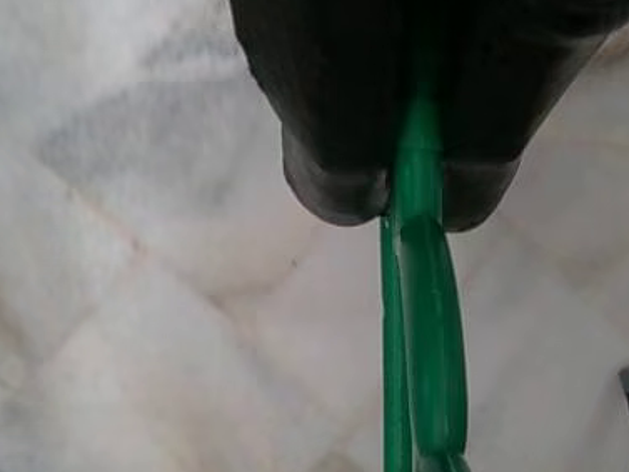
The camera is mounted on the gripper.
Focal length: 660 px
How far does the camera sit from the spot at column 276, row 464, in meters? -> Roughly 0.661 meters.
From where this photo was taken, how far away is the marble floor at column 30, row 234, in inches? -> 25.4 inches, roughly.
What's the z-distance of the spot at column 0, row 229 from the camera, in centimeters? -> It's 64.7 centimeters away.
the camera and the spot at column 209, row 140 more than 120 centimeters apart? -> no
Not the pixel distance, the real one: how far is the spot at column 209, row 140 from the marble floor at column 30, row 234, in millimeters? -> It comes to 191 millimeters.
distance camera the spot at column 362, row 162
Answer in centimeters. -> Close to 7.2 centimeters.
